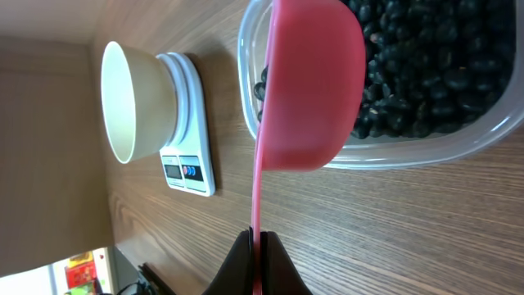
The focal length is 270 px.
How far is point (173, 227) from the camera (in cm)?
54.6
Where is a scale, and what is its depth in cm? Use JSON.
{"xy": [184, 154], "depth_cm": 40.9}
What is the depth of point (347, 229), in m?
0.233
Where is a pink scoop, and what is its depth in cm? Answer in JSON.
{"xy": [315, 57], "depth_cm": 9.0}
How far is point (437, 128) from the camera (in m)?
0.121
